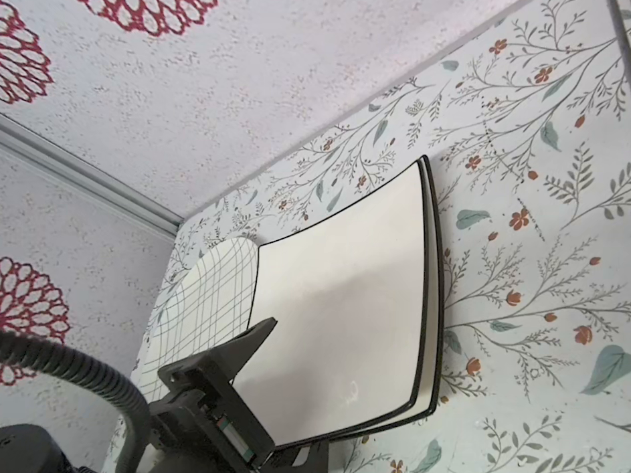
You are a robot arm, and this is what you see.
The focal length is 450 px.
<question>Let me check the distance from the surface at (11, 215) to the surface at (134, 162). Use cm.</question>
<answer>roughly 17.8 centimetres</answer>
<question>In three-dimensional space, how far apart are the surface at (126, 257) and the surface at (585, 452) in cm?</question>
<answer>I get 79.4 centimetres.</answer>
<question>Taking the surface at (607, 31) as the closer one, how much farther is the surface at (11, 215) in cm?</question>
<answer>My estimate is 43.4 centimetres.</answer>
<question>Can you tell if the surface at (585, 452) is closer to the camera than the surface at (118, 83)? (yes/no)</question>
<answer>Yes</answer>
